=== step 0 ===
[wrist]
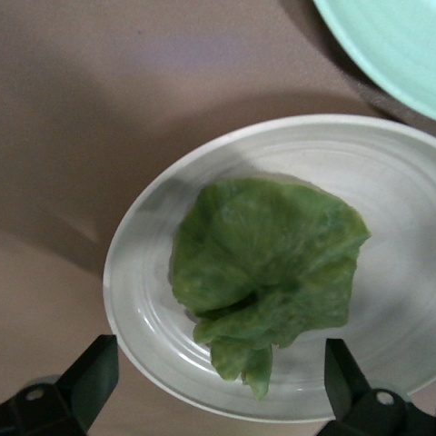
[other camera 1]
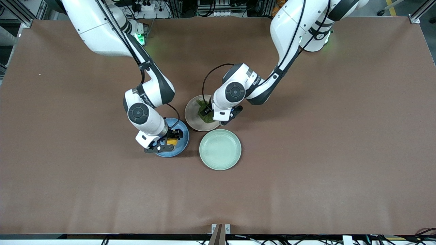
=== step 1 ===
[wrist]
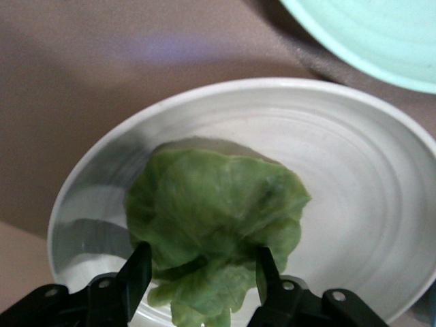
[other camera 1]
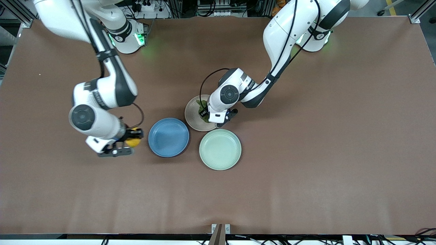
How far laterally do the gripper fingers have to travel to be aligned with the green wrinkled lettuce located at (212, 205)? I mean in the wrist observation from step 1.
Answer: right 0.7 centimeters
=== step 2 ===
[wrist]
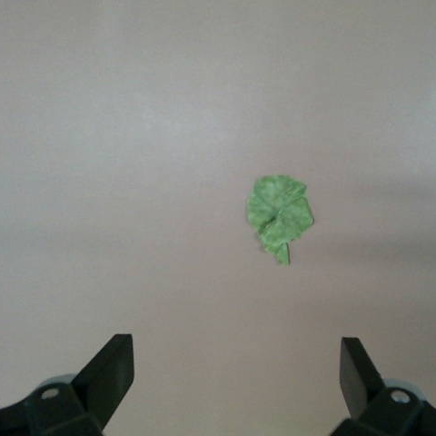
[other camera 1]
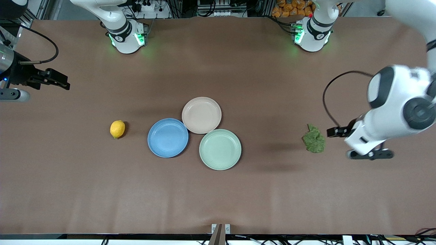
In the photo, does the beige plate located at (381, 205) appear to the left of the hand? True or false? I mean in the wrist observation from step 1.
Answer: false
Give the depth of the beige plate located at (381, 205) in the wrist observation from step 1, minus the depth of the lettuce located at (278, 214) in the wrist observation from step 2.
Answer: -43.7 centimeters
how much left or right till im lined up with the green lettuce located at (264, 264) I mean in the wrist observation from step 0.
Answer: right 2.0 centimeters
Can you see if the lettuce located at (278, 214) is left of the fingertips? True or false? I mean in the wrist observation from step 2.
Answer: false
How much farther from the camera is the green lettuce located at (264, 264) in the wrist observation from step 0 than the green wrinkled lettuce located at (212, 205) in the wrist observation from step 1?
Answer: 4.7 centimeters
